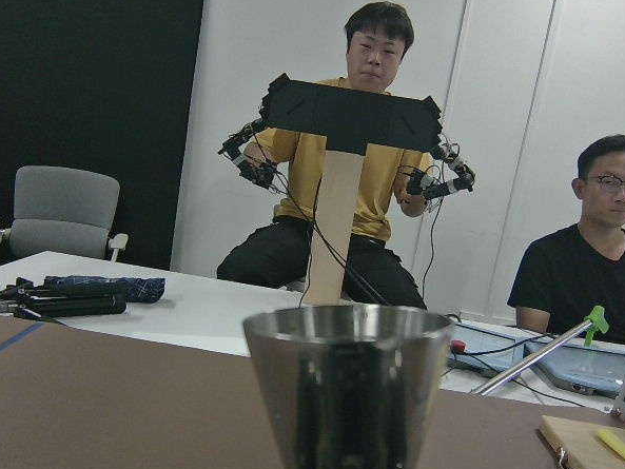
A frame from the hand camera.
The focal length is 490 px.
Question: Which sits further from the lens, the spot at x=67, y=49 or the spot at x=273, y=288? Answer in JSON.
Answer: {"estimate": "spot at x=67, y=49"}

Question: Which sits further from the lens, the spot at x=473, y=5 or the spot at x=308, y=365? Answer in JSON.
Answer: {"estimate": "spot at x=473, y=5"}

Question: Depth to the spot at x=135, y=157, please. Answer in feet. Answer in JSON.
Answer: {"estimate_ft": 7.5}

Question: For the log: distance between the spot at x=308, y=365 and the spot at x=67, y=49 (feet)? Answer in JSON.
Answer: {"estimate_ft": 8.3}

Question: How far away does the spot at x=532, y=176 sit from the point where this was shot (feet)? Answer in JSON.
Answer: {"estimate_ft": 8.1}

Question: What's the distance from my viewpoint to the spot at x=50, y=203 (feet)? Answer in JSON.
Answer: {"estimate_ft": 7.1}

Question: So how far is the spot at x=273, y=288 from the spot at x=50, y=203 (feet)? Answer in JSON.
Answer: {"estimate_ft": 4.3}

Question: How far apart, point to point, are the spot at x=473, y=5 and the spot at x=135, y=157 (feet)? Answer in JSON.
Answer: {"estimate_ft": 5.8}

